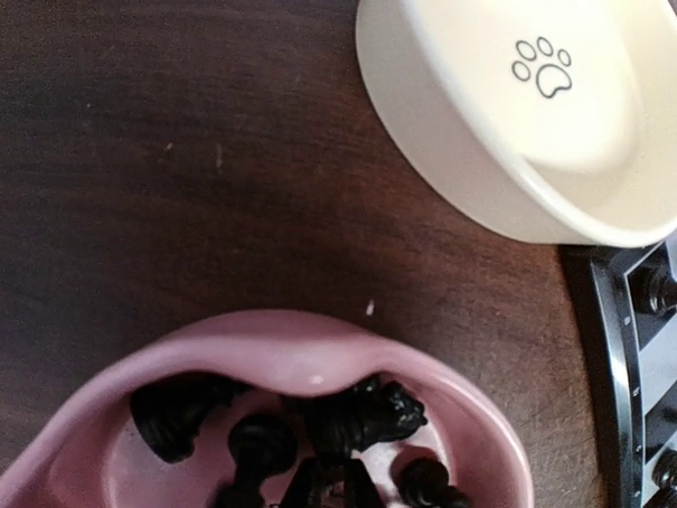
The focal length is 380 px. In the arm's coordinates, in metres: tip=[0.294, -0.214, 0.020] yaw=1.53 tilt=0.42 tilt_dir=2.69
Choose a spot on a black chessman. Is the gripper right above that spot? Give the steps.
Black chessman: at (263, 442)
Going straight down, the gripper lands at: (333, 474)
Error right in the image ≈ -0.018 m
Error up in the image ≈ 0.013 m
Image right, in the arm's axes = (cos(yaw), sin(yaw)) = (cos(1.53), sin(1.53)) = (0.041, 0.999)
Image up, in the arm's axes = (-sin(yaw), cos(yaw)) = (-0.999, 0.041)
Move = error right × image right + error up × image up = -0.018 × (0.041, 0.999) + 0.013 × (-0.999, 0.041) = (-0.014, -0.017) m
Target = tip + move = (0.294, -0.214) + (-0.014, -0.017) = (0.280, -0.231) m
Distance to move = √((-0.014)² + (-0.017)²) = 0.022 m
Lined up (within 0.02 m)? 0.022 ≥ 0.02, so no
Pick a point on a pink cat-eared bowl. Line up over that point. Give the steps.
Pink cat-eared bowl: at (86, 480)
Going straight down, the gripper lands at: (333, 474)
Error right in the image ≈ -0.067 m
Error up in the image ≈ 0.000 m
Image right, in the arm's axes = (cos(yaw), sin(yaw)) = (cos(1.53), sin(1.53)) = (0.041, 0.999)
Image up, in the arm's axes = (-sin(yaw), cos(yaw)) = (-0.999, 0.041)
Move = error right × image right + error up × image up = -0.067 × (0.041, 0.999) + 0.000 × (-0.999, 0.041) = (-0.003, -0.067) m
Target = tip + move = (0.294, -0.214) + (-0.003, -0.067) = (0.291, -0.281) m
Distance to move = √((-0.003)² + (-0.067)²) = 0.067 m
Lined up before the move (within 0.02 m)? 0.067 ≥ 0.02, so no
